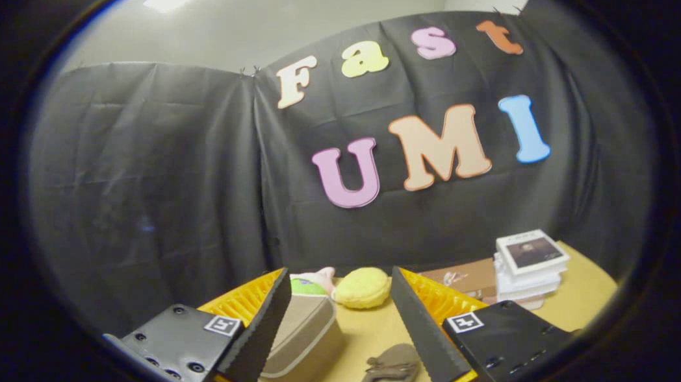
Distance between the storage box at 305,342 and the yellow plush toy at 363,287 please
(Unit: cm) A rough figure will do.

Approximately 28 cm

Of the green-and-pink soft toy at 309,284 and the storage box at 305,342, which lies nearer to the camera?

The storage box

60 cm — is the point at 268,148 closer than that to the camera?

No

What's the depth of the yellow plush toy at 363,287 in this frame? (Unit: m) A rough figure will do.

Approximately 0.52 m

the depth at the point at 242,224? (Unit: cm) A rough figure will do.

Approximately 93 cm

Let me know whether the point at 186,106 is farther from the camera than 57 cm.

Yes

